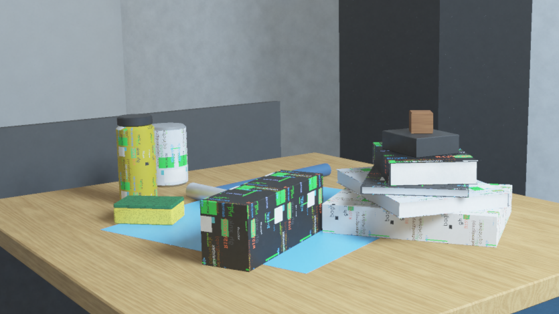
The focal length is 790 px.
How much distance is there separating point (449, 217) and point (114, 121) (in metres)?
0.833

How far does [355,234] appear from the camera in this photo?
1093mm

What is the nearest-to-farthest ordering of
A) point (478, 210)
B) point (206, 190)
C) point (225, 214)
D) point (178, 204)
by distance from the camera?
1. point (225, 214)
2. point (478, 210)
3. point (178, 204)
4. point (206, 190)

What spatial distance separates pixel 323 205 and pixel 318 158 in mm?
595

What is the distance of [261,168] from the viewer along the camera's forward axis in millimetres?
1589

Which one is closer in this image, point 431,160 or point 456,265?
point 456,265

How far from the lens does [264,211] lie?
38.22 inches

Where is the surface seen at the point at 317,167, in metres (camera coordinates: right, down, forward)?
(0.071, 0.019, 1.467)

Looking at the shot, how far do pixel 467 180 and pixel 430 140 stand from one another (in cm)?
7.5

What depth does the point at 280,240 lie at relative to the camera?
1.012 meters

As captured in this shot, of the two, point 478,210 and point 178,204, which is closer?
point 478,210

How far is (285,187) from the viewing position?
3.365 feet

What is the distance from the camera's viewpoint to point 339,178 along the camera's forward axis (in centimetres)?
122.9

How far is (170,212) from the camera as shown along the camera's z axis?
3.812 ft

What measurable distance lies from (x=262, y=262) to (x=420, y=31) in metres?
1.718

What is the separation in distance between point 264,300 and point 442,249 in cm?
28.8

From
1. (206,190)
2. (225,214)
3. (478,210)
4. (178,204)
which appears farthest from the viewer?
(206,190)

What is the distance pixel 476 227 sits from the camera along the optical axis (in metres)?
1.028

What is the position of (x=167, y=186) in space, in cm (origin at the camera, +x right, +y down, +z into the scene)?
(-20.4, 5.3, 142.8)

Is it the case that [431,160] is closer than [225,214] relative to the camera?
No

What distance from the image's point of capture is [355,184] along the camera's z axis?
116.3cm

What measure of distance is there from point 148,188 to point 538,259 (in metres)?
0.628

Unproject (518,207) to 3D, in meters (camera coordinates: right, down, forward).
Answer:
(0.376, 0.079, 1.234)
